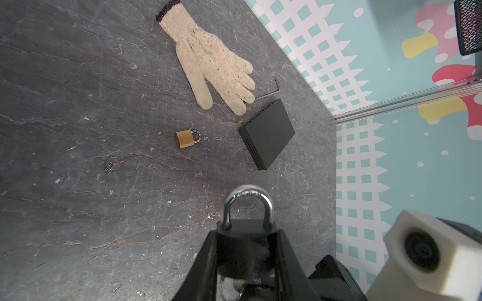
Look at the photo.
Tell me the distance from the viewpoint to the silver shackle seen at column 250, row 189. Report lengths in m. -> That's 0.082 m.
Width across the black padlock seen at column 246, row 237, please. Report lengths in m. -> 0.030 m
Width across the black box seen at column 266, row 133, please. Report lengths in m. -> Close to 0.104 m.
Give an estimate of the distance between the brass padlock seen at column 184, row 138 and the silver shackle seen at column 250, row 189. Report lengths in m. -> My estimate is 0.209 m.
